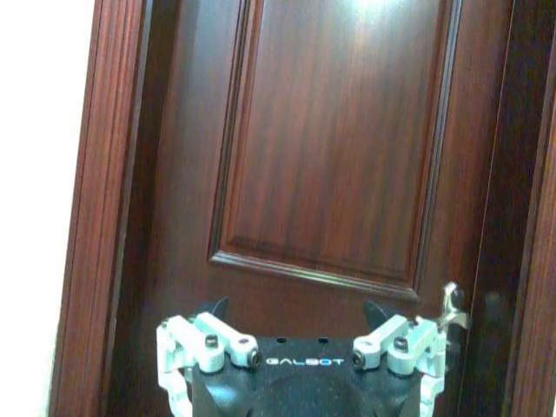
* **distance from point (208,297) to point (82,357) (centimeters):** 21
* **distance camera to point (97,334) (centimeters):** 43
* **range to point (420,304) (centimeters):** 59
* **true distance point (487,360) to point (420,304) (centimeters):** 14
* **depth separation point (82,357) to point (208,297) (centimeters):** 12
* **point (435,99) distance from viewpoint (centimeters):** 59
